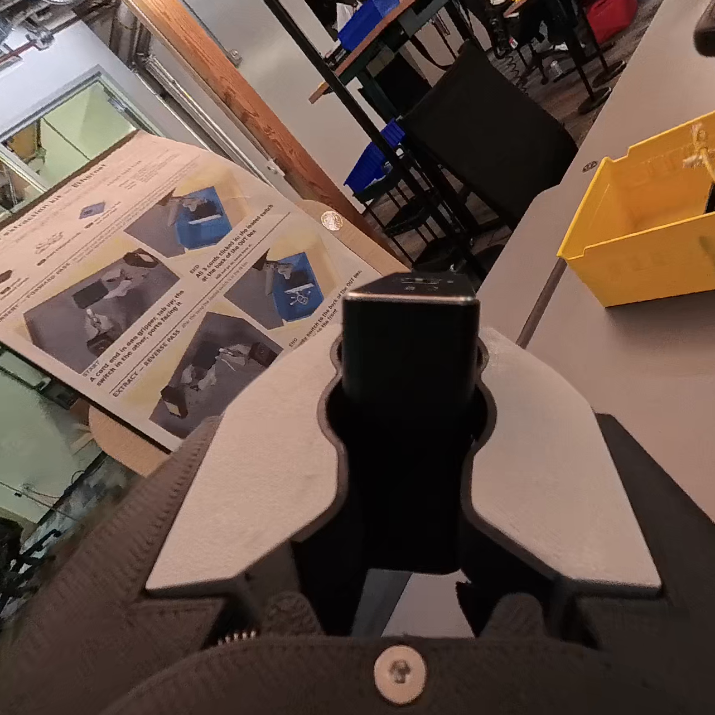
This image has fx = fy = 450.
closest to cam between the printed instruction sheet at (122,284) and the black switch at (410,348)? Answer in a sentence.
The black switch is closer to the camera.
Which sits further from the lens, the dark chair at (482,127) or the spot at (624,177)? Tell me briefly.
Looks like the dark chair at (482,127).
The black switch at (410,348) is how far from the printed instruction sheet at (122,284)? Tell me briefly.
0.444 meters
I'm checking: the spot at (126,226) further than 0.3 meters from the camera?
Yes.
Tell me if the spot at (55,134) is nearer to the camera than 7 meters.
Yes.
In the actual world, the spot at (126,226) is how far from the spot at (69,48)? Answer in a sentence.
That's roughly 4.192 meters.
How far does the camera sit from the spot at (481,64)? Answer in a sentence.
The camera is 1.180 meters from the spot at (481,64).
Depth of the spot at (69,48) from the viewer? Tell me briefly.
Maybe 3.621 meters.
